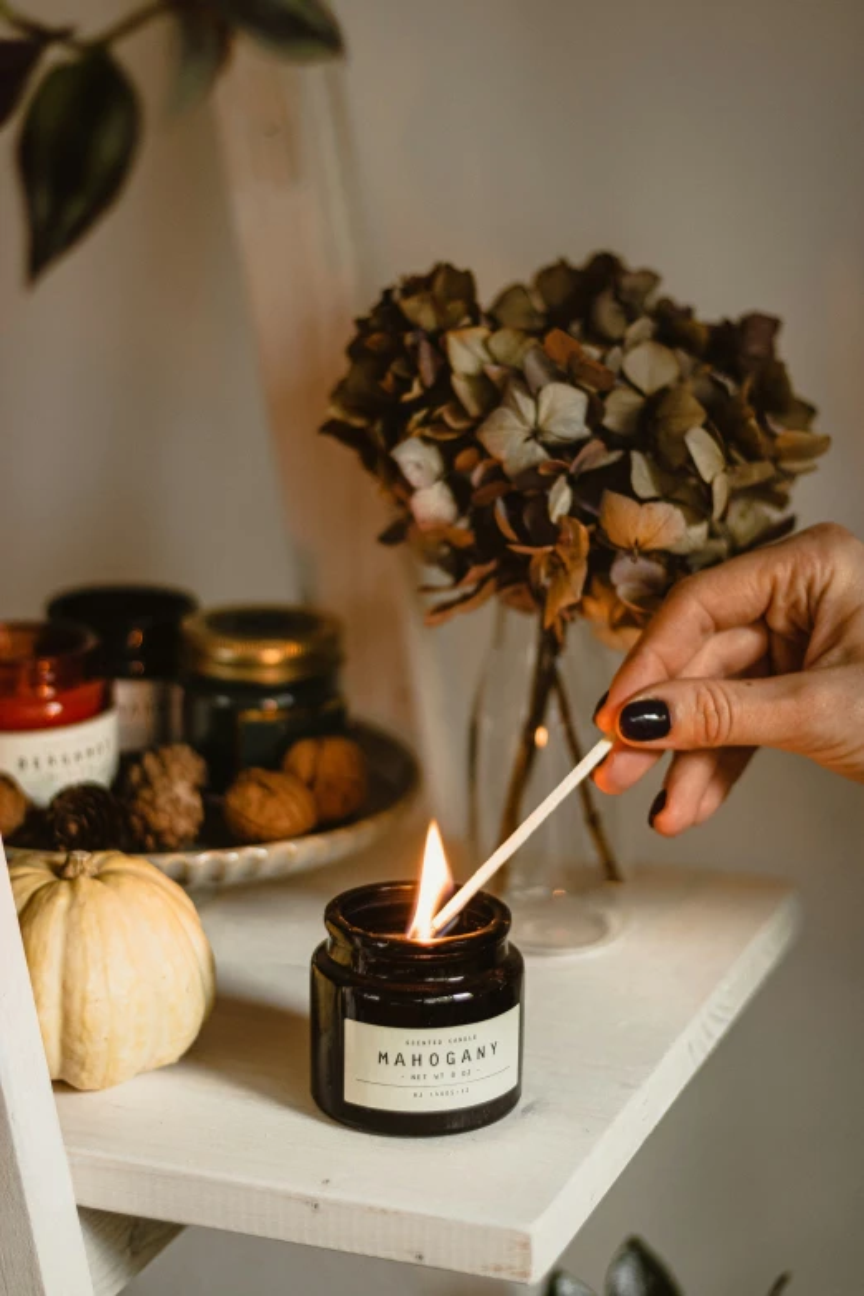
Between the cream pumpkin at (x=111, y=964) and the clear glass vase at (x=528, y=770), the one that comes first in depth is the cream pumpkin.
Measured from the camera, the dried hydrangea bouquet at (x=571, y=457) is 90.7 cm away.
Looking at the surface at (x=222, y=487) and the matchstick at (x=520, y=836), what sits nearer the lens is the matchstick at (x=520, y=836).
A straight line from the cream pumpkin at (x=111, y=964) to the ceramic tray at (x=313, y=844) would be 16.0 cm long.
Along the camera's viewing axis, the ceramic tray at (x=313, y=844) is 94.8 cm out.
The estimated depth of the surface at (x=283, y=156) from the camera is 110.1 cm.
